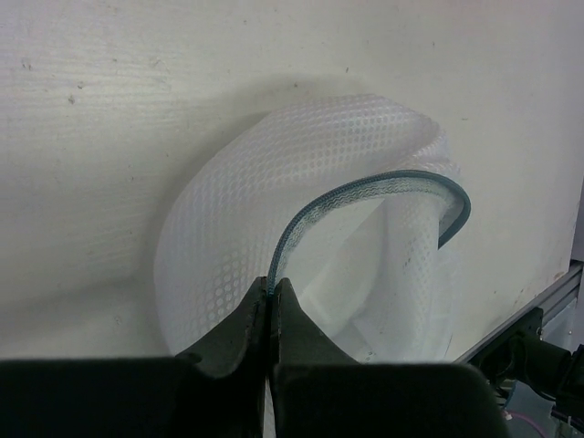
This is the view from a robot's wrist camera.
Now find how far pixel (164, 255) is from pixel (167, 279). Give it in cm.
1.2 centimetres.
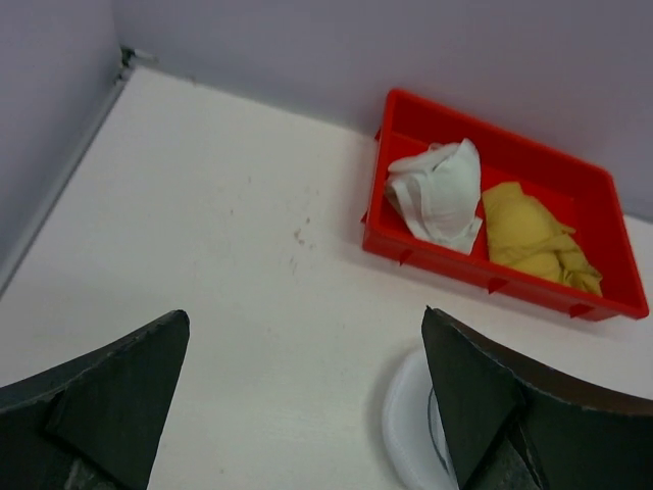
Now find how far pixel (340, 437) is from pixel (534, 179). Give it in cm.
58.1 centimetres.
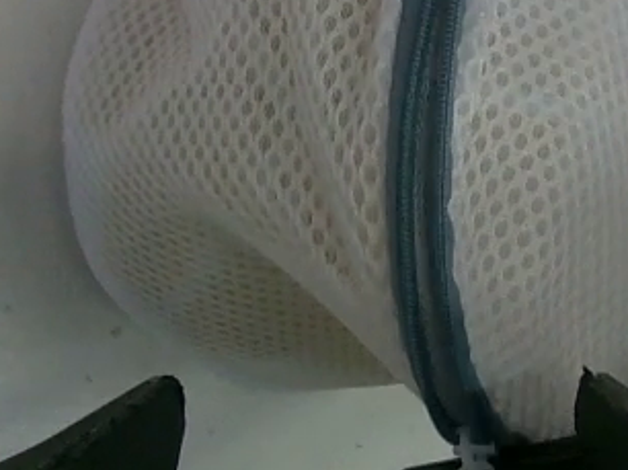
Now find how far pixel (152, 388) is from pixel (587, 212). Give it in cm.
8.6 centimetres.
